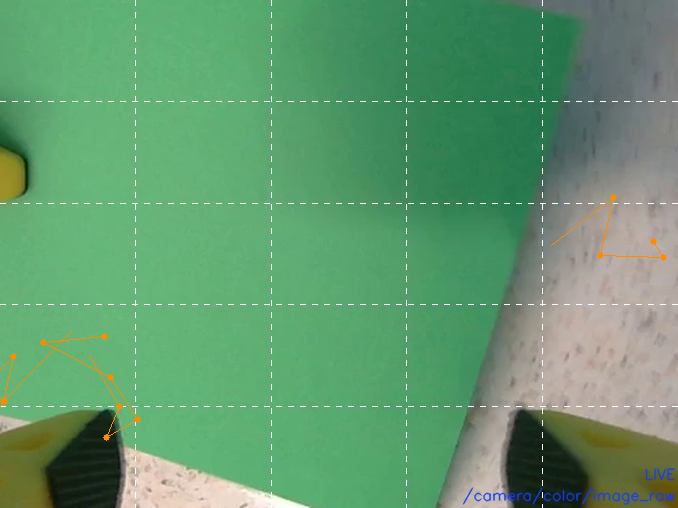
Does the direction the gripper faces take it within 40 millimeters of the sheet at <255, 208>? Yep
